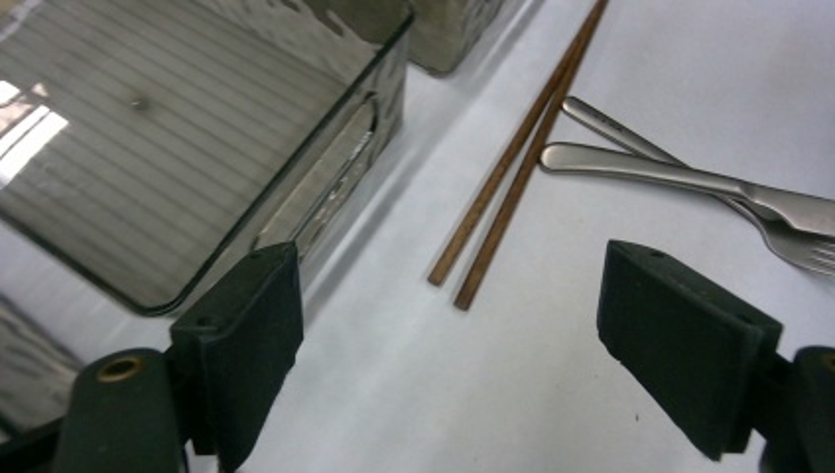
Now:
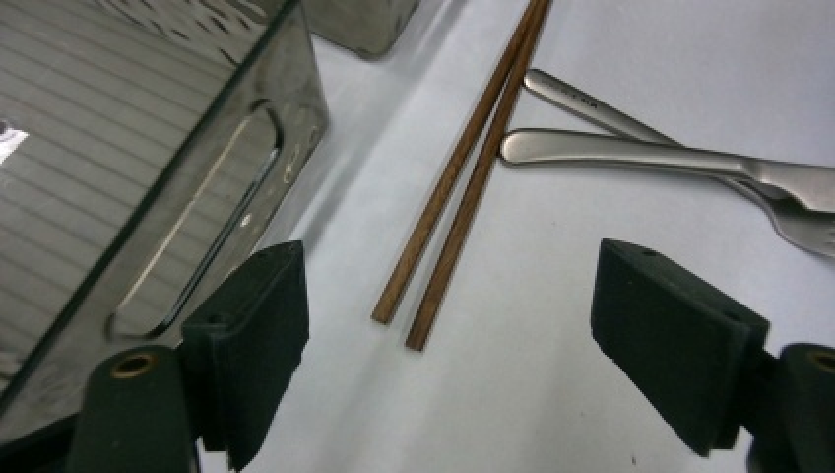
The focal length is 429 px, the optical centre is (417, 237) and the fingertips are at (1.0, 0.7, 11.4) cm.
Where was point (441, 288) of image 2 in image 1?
[487, 261]
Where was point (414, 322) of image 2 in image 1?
[463, 286]
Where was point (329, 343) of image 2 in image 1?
[391, 297]
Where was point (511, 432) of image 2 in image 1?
[536, 384]
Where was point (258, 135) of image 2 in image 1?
[362, 121]
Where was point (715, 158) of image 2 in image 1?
[718, 180]
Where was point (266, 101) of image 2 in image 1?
[375, 95]
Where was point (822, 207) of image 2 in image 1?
[805, 228]
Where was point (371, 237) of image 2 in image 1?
[430, 216]
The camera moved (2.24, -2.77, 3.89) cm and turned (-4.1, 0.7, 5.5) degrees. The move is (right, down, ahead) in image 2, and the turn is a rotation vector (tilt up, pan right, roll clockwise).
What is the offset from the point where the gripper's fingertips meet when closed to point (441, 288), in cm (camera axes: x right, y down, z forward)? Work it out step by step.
Match in image 1: (487, 261)
Lens distortion: small
With the camera's turn undone = (487, 261) rotated by (4.1, -0.7, -5.5) degrees = (482, 224)
Disparity in y = 224 - 288 = -64 px
Pixels from centre = 224 - 237 = -13 px
Depth = (focal length * move down - pixels from centre * move ahead) / disparity = (429 * (-2.77) - (-13) * 3.89) / (-64) = (-1188.33 - (-50.57)) / (-64) = -1137.76 / (-64) = 17.8 cm
Right of the camera = (x - centre x) * depth / focal length = (441 - 417) * 17.8 / 429 = 1.0 cm
Down from the camera = (y - centre y) * depth / focal length = (288 - 237) * 17.8 / 429 = 2.1 cm
Offset = (right, down, depth) - fingertips = (1.0, 2.1, 17.8) - (1.0, 0.7, 11.4) = (0.0, 1.4, 6.4) cm
Between the fingers? no
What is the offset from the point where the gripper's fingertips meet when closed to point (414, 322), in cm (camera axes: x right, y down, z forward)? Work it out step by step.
Match in image 1: (463, 286)
Lens distortion: small
With the camera's turn undone = (463, 286) rotated by (4.1, -0.7, -5.5) degrees = (460, 251)
Disparity in y = 251 - 322 = -71 px
Pixels from centre = 251 - 237 = 14 px
Depth = (focal length * move down - pixels from centre * move ahead) / disparity = (429 * (-2.77) - 14 * 3.89) / (-71) = (-1188.33 - 54.46) / (-71) = -1242.79 / (-71) = 17.5 cm
Right of the camera = (x - centre x) * depth / focal length = (414 - 417) * 17.5 / 429 = -0.1 cm
Down from the camera = (y - centre y) * depth / focal length = (322 - 237) * 17.5 / 429 = 3.5 cm
Offset = (right, down, depth) - fingertips = (-0.1, 3.5, 17.5) - (1.0, 0.7, 11.4) = (-1.1, 2.8, 6.1) cm
Between the fingers? no
